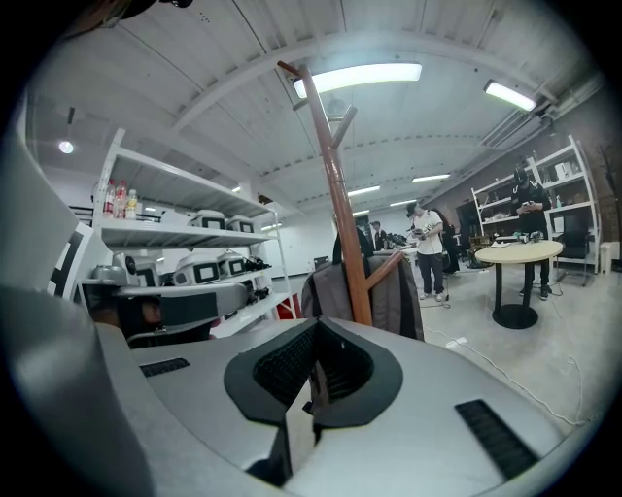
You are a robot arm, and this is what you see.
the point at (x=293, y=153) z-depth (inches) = 90.4
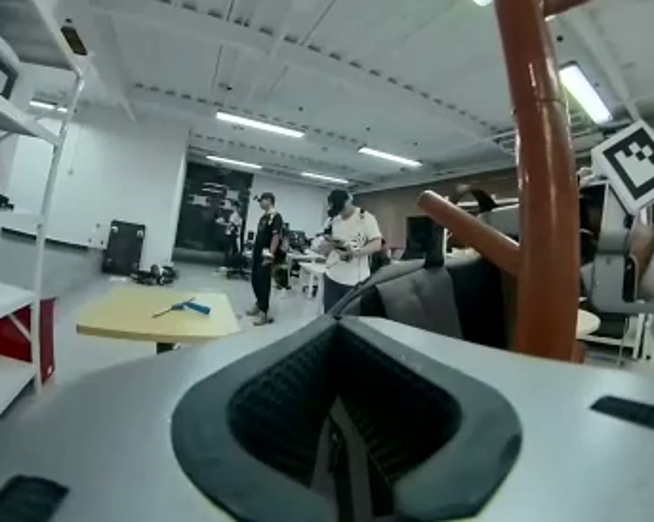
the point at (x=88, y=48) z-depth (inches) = 69.2
